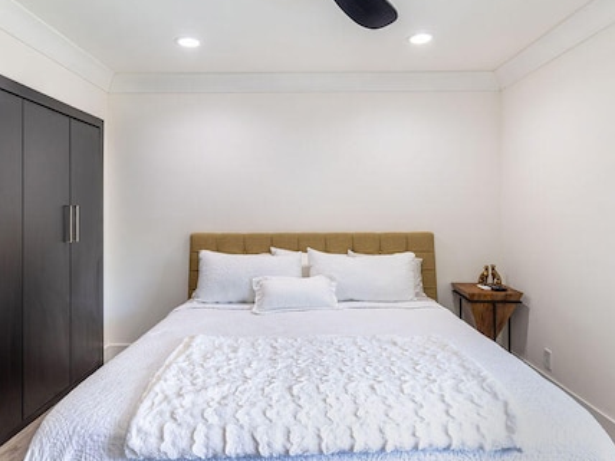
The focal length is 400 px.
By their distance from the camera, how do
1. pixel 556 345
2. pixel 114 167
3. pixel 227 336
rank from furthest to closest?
pixel 114 167 → pixel 556 345 → pixel 227 336

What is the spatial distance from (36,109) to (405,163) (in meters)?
2.72

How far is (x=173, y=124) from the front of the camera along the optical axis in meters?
3.31

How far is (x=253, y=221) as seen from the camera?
3.38 metres

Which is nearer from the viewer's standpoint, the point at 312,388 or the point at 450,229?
the point at 312,388

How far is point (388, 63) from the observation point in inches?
120

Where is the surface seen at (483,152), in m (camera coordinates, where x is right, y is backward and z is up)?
(1.49, -3.38, 0.67)

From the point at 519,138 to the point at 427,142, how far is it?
69 cm

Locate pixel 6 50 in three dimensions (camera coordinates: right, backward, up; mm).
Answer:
(-1725, -2187, 1030)

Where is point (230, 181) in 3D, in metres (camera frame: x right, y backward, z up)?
(-0.66, -3.35, 0.42)

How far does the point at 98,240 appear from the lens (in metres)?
3.21

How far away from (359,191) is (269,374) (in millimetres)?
2095

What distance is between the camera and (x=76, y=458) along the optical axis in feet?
4.26

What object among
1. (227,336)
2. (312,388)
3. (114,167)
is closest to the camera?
(312,388)

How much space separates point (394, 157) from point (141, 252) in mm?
2308

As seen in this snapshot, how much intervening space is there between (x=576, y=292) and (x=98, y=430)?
2646mm

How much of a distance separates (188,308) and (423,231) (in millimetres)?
1989

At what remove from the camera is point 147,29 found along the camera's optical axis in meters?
2.43

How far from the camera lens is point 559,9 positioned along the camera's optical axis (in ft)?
7.43

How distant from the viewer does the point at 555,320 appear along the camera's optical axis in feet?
8.88

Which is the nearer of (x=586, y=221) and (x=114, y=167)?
(x=586, y=221)

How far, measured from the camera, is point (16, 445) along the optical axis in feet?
7.26

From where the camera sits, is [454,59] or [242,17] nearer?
[242,17]
